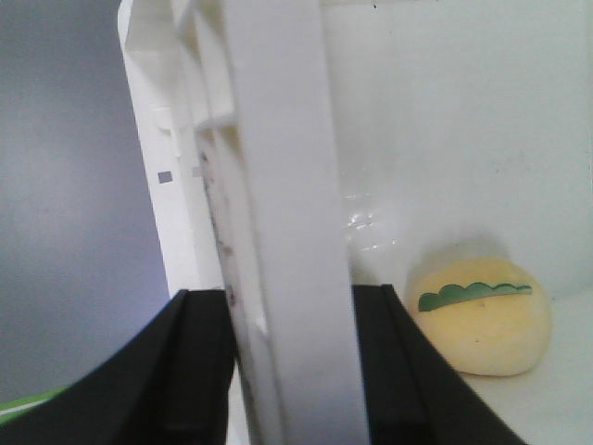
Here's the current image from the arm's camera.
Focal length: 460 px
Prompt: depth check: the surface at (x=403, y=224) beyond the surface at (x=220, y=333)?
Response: yes

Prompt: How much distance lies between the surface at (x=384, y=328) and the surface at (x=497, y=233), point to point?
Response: 313 millimeters

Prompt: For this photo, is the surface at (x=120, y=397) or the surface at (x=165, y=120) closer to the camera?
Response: the surface at (x=120, y=397)

